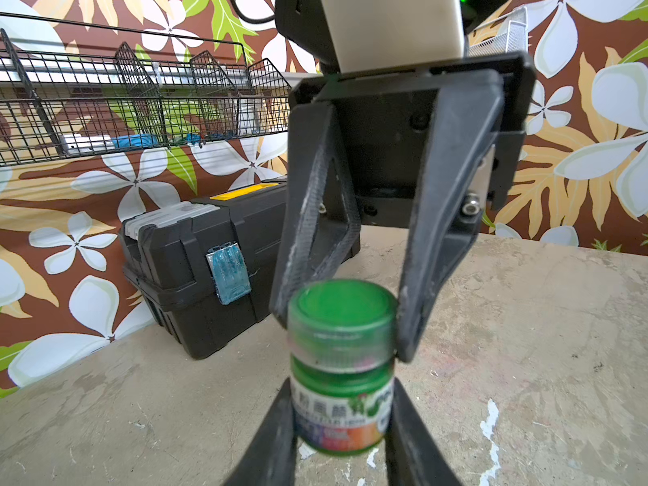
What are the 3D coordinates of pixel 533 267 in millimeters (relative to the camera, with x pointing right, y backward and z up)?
(388, -473, -42)

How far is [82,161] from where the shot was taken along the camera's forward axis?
463 millimetres

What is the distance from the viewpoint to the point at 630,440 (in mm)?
217

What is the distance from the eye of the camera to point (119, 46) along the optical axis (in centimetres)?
46.4

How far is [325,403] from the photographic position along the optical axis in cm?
7.0

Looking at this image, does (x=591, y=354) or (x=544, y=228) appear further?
(x=544, y=228)

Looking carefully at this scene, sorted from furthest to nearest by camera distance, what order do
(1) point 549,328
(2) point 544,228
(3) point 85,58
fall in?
(2) point 544,228 > (3) point 85,58 > (1) point 549,328

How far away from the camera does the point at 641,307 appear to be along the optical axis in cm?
34.3

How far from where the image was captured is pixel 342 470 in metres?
0.243

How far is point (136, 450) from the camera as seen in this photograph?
30.0cm

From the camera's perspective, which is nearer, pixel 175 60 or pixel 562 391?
pixel 562 391

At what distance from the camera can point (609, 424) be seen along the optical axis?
23.0 cm

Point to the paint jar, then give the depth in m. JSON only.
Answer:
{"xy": [339, 416], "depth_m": 0.069}

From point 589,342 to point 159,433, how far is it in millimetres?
510

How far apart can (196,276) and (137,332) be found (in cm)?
23.6

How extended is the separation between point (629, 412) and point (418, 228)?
341 mm

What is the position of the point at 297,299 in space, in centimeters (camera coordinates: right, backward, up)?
(-0.7, -8.1, -1.5)

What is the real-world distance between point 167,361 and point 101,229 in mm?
247
